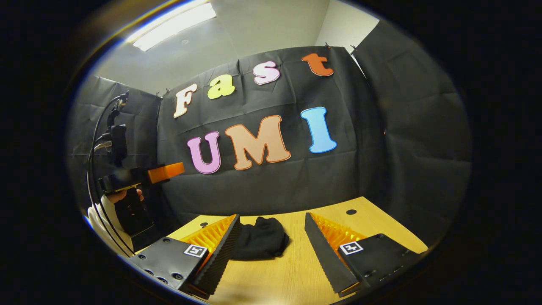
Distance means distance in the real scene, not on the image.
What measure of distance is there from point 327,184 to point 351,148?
0.290m

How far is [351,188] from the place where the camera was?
769 millimetres

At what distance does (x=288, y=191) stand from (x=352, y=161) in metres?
0.450

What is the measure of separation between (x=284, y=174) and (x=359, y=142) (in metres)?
0.532

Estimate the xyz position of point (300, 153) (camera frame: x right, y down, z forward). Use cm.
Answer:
(18.8, -8.2, 79.0)

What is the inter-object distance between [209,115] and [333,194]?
101.5 cm

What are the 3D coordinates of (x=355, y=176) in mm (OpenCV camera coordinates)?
(555, 78, 756)

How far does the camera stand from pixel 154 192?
0.806 m

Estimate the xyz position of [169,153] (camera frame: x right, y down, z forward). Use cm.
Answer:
(-80.7, -11.9, 93.3)

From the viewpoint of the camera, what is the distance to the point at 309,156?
0.785 metres

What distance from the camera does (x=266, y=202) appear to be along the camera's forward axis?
2.776 ft

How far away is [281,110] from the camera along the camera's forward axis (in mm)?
772

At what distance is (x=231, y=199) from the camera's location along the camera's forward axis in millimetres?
866

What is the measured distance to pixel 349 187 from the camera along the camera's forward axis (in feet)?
2.522

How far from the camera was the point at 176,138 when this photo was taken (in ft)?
3.073

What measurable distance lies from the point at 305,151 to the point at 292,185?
0.778 ft

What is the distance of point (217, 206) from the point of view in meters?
0.877

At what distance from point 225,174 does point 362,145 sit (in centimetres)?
90.2
